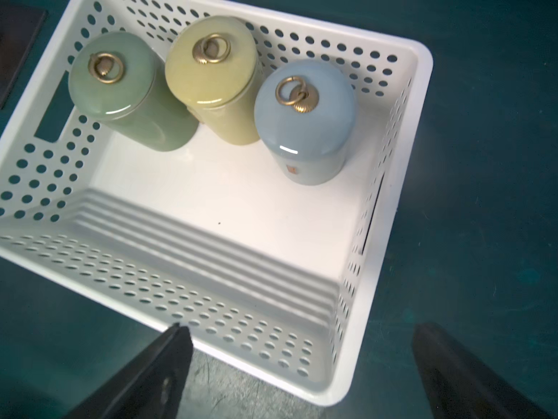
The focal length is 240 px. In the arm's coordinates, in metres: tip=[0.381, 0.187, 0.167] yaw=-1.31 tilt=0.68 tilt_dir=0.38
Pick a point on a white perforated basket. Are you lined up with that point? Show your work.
White perforated basket: at (186, 236)
Going straight down, the gripper lands at: (313, 296)
Gap right in the picture ≈ -0.139 m
Gap up in the picture ≈ 0.056 m
Picture right, in the arm's axes = (cos(yaw), sin(yaw)) = (cos(-1.31), sin(-1.31)) = (0.258, -0.966)
Picture up, in the arm's axes = (-sin(yaw), cos(yaw)) = (0.966, 0.258)
Move = gap right × picture right + gap up × picture up = -0.139 × (0.258, -0.966) + 0.056 × (0.966, 0.258) = (0.018, 0.149) m
New position = tip + move = (0.381, 0.187) + (0.018, 0.149) = (0.399, 0.336) m
Distance to move = √(0.018² + 0.149²) = 0.150 m
Lined up (within 0.02 m)? 0.150 ≥ 0.02, so no
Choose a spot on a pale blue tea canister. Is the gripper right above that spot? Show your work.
Pale blue tea canister: at (306, 98)
Going straight down, the gripper lands at: (313, 296)
Gap right in the picture ≈ -0.001 m
Gap up in the picture ≈ 0.139 m
Picture right, in the arm's axes = (cos(yaw), sin(yaw)) = (cos(-1.31), sin(-1.31)) = (0.258, -0.966)
Picture up, in the arm's axes = (-sin(yaw), cos(yaw)) = (0.966, 0.258)
Move = gap right × picture right + gap up × picture up = -0.001 × (0.258, -0.966) + 0.139 × (0.966, 0.258) = (0.134, 0.037) m
New position = tip + move = (0.381, 0.187) + (0.134, 0.037) = (0.515, 0.224) m
Distance to move = √(0.134² + 0.037²) = 0.139 m
Lined up (within 0.02 m)? 0.139 ≥ 0.02, so no
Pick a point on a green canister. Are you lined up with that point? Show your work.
Green canister: at (121, 93)
Going straight down, the gripper lands at: (313, 296)
Gap right in the picture ≈ -0.155 m
Gap up in the picture ≈ 0.156 m
Picture right, in the arm's axes = (cos(yaw), sin(yaw)) = (cos(-1.31), sin(-1.31)) = (0.258, -0.966)
Picture up, in the arm's axes = (-sin(yaw), cos(yaw)) = (0.966, 0.258)
Move = gap right × picture right + gap up × picture up = -0.155 × (0.258, -0.966) + 0.156 × (0.966, 0.258) = (0.111, 0.190) m
New position = tip + move = (0.381, 0.187) + (0.111, 0.190) = (0.492, 0.377) m
Distance to move = √(0.111² + 0.190²) = 0.220 m
Lined up (within 0.02 m)? 0.220 ≥ 0.02, so no
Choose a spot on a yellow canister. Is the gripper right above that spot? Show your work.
Yellow canister: at (215, 77)
Going straight down, the gripper lands at: (313, 296)
Gap right in the picture ≈ -0.073 m
Gap up in the picture ≈ 0.163 m
Picture right, in the arm's axes = (cos(yaw), sin(yaw)) = (cos(-1.31), sin(-1.31)) = (0.258, -0.966)
Picture up, in the arm's axes = (-sin(yaw), cos(yaw)) = (0.966, 0.258)
Move = gap right × picture right + gap up × picture up = -0.073 × (0.258, -0.966) + 0.163 × (0.966, 0.258) = (0.139, 0.113) m
New position = tip + move = (0.381, 0.187) + (0.139, 0.113) = (0.520, 0.300) m
Distance to move = √(0.139² + 0.113²) = 0.179 m
Lined up (within 0.02 m)? 0.179 ≥ 0.02, so no
